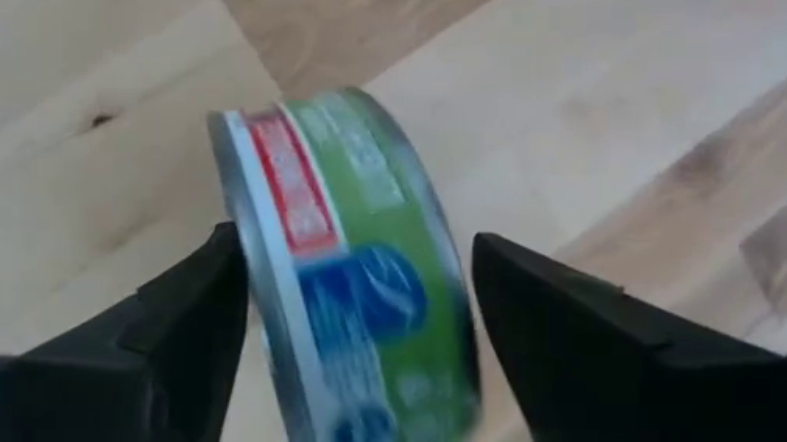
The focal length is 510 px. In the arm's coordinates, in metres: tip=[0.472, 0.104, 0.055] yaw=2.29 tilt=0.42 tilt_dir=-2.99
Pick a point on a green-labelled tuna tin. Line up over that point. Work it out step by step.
Green-labelled tuna tin: at (334, 207)
Going straight down, the gripper lands at: (369, 252)
Offset right in the picture ≈ -0.015 m
Offset up in the picture ≈ 0.012 m
Picture right, in the arm's axes = (cos(yaw), sin(yaw)) = (cos(2.29), sin(2.29)) = (-0.659, 0.752)
Picture up, in the arm's axes = (-sin(yaw), cos(yaw)) = (-0.752, -0.659)
Move = offset right × picture right + offset up × picture up = -0.015 × (-0.659, 0.752) + 0.012 × (-0.752, -0.659) = (0.001, -0.019) m
New position = tip + move = (0.472, 0.104) + (0.001, -0.019) = (0.473, 0.085) m
Length of the move = √(0.001² + (-0.019)²) = 0.019 m
Lined up before moving (within 0.02 m)? 0.019 < 0.02, so yes
